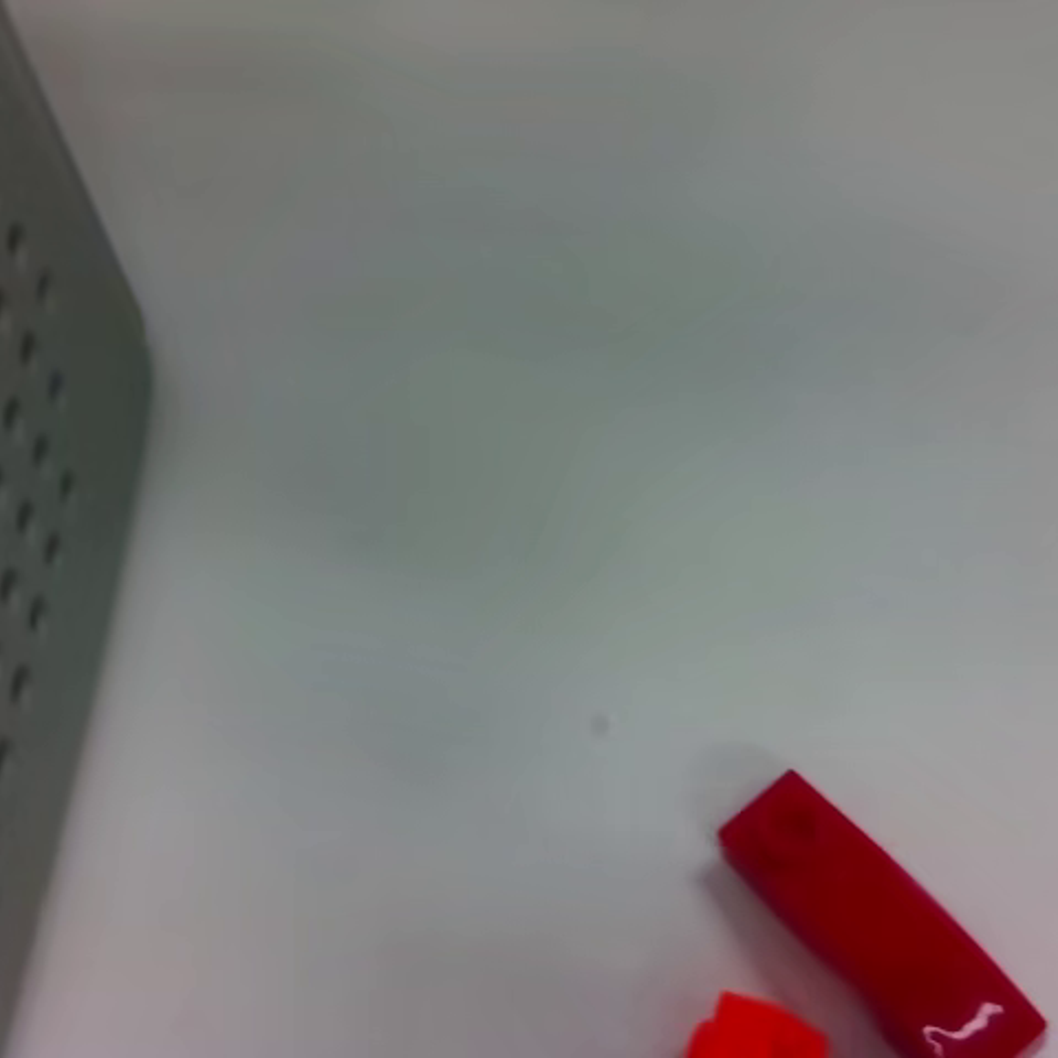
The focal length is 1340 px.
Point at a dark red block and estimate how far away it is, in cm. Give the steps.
Location: (878, 915)
Edge pixels: (836, 975), (928, 893)
Size in pixels = √((928 - 836)² + (975 - 893)²) = 123 px
Physical size ≈ 1.7 cm
Depth = focal length · physical size / size in pixels = 1340 · 1.7 / 123 = 18.5 cm
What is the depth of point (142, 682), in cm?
22.4
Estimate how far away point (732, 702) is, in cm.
21.4
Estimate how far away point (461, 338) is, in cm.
24.7
